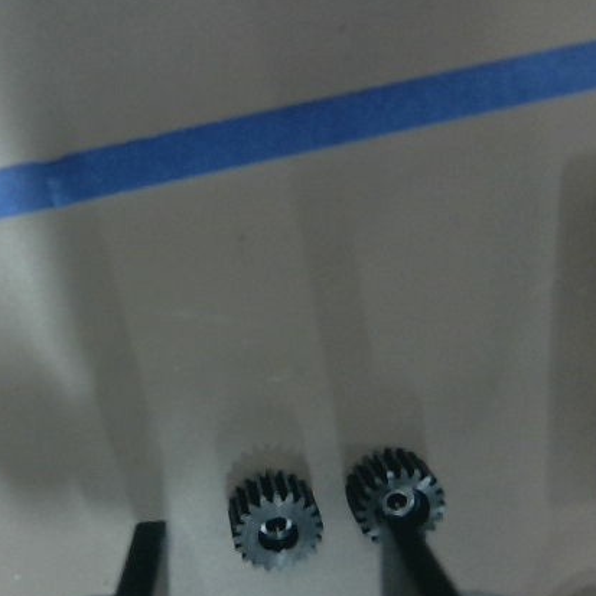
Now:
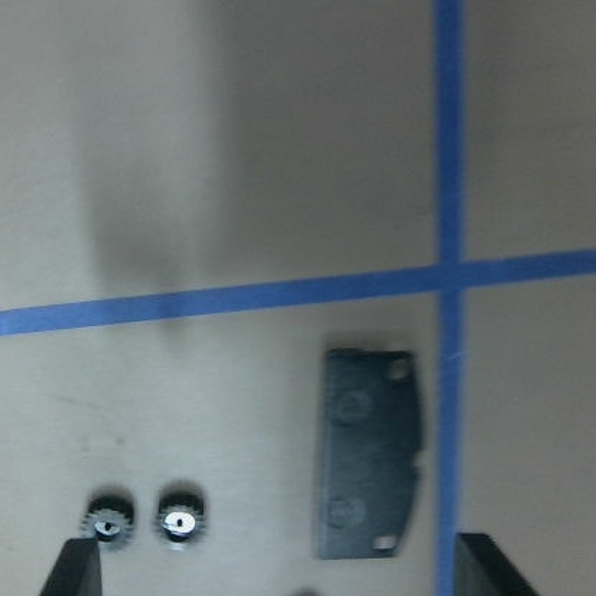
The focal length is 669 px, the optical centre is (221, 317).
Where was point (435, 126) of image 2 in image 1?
out of view
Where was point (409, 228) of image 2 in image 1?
out of view
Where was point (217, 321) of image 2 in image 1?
[441, 134]
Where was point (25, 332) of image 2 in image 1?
[96, 195]
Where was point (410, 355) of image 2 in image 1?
out of view
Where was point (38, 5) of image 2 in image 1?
out of view
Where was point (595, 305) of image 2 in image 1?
out of view
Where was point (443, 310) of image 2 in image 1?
out of view
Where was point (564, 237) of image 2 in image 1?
out of view
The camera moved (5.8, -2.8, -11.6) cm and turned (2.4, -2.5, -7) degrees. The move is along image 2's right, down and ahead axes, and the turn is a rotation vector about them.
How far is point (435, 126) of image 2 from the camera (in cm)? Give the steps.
In image 1: out of view, so can't triangulate
Depth by eye ≈ 23.8 cm
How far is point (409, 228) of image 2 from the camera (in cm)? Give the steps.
In image 1: out of view, so can't triangulate
Depth by eye ≈ 24.8 cm
